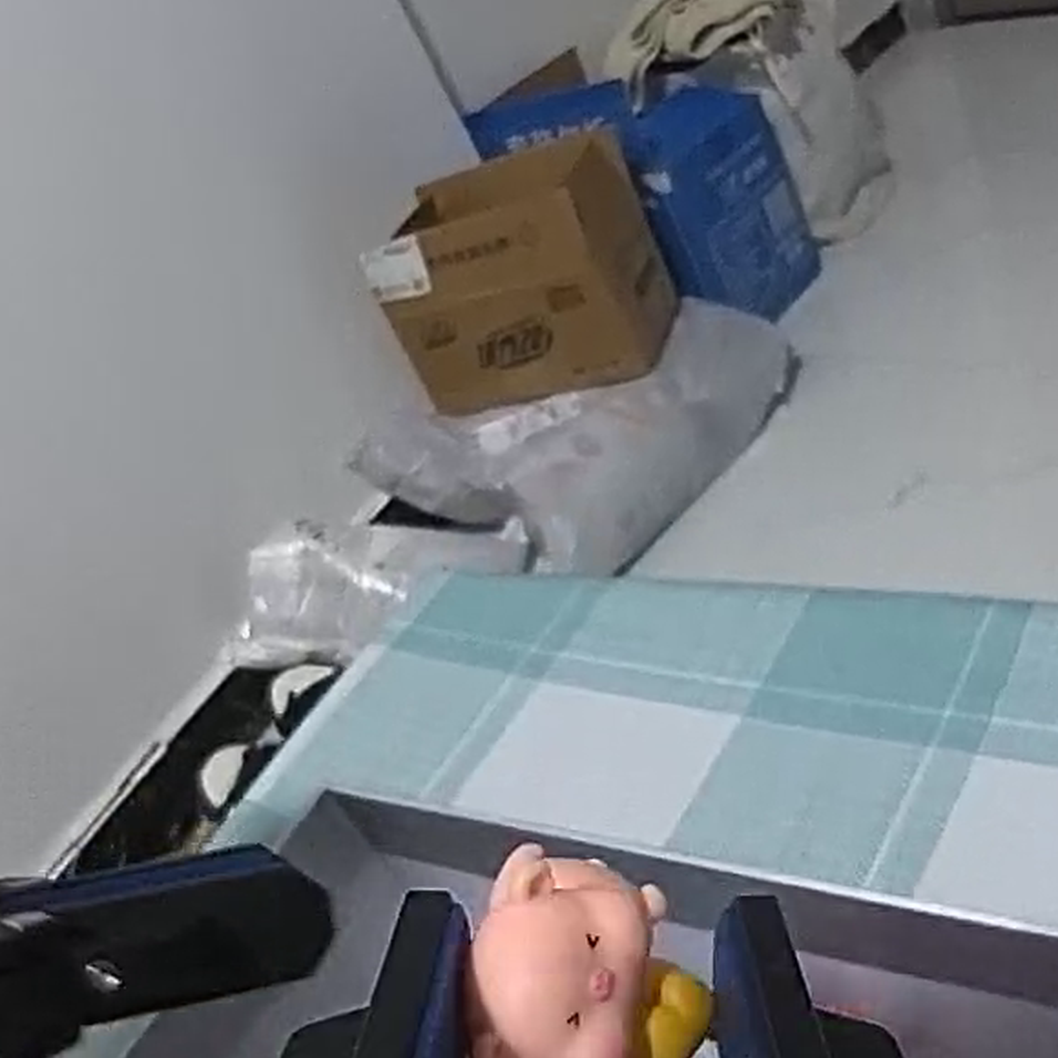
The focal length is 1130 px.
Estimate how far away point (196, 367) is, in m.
1.069
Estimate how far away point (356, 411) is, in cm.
123.6
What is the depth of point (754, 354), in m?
1.190
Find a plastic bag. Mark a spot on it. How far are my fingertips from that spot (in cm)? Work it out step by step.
Where the fingertips would meet: pixel (605, 947), depth ≈ 12.9 cm
Plastic bag: pixel (588, 467), depth ≈ 107.1 cm
Ahead = object depth − fingertip depth = 107.1 − 12.9 = 94.2 cm
Right of the fingertips ≈ -0.9 cm
Down from the fingertips ≈ -19.8 cm
Distance = √(ahead² + right² + down²) = √(94.2² + (-0.9)² + (-19.8)²) = 96.3 cm
